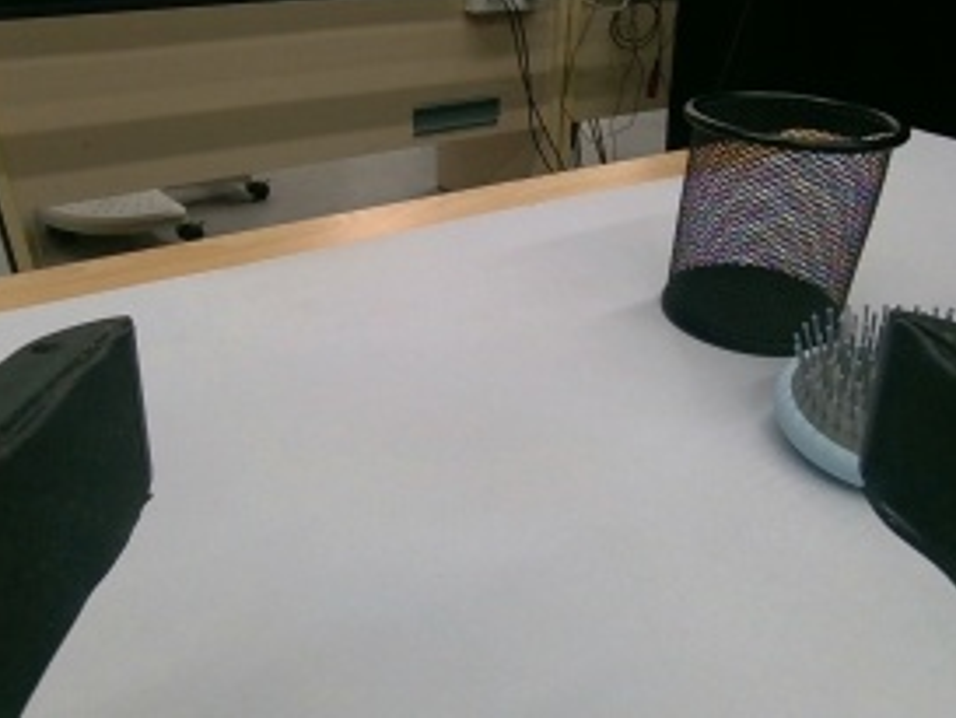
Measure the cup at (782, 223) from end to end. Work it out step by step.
Actual size ~ 12.5 cm
Edges: (766, 351), (800, 94)
Size in pixels = sqrt((800 - 766)**2 + (351 - 94)**2) = 259 px
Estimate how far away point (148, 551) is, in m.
0.238
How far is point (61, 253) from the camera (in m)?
1.909
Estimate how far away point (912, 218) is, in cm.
47.9
